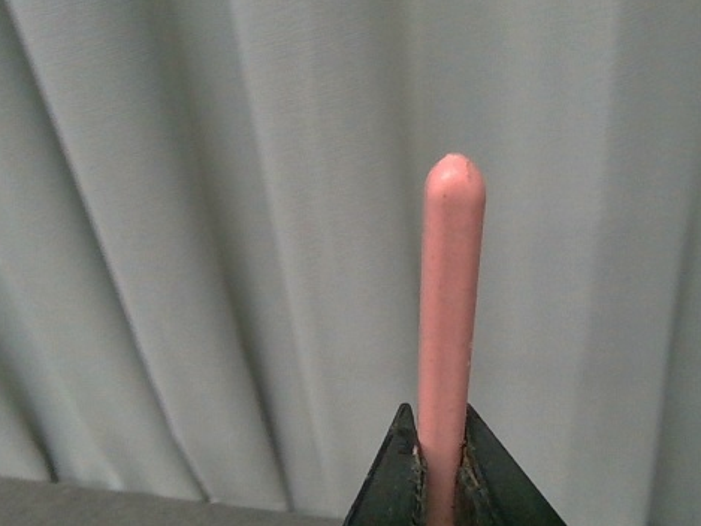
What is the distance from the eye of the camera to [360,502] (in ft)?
0.24

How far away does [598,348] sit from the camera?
0.37m

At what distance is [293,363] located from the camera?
468 mm

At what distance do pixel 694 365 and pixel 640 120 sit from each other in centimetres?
19.5

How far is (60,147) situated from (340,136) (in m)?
0.20

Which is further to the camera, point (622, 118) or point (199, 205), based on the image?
point (199, 205)

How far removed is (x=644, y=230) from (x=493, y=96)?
11.4 centimetres

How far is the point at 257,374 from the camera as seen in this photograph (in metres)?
0.49

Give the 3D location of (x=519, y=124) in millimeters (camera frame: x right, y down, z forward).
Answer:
(92, -75, 324)

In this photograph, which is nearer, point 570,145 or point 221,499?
point 570,145

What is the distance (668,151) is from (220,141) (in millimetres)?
266

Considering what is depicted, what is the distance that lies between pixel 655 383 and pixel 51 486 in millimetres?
597

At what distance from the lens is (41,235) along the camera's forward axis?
43.8 cm

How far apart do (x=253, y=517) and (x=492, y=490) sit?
534 millimetres

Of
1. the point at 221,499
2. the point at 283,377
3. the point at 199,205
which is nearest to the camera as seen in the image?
the point at 199,205

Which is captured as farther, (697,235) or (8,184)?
(8,184)

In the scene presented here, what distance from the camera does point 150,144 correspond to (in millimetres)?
374

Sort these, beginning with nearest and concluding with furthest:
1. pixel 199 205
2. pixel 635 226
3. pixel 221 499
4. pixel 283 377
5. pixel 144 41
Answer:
pixel 635 226
pixel 144 41
pixel 199 205
pixel 283 377
pixel 221 499

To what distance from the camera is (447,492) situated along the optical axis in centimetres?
8.5

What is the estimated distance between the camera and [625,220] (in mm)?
326

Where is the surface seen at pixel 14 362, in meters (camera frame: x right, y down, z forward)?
(-0.323, 0.096, 0.576)

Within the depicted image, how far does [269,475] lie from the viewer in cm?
53.2

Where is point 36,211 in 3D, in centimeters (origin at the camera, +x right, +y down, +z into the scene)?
(-22.2, -3.6, 42.8)
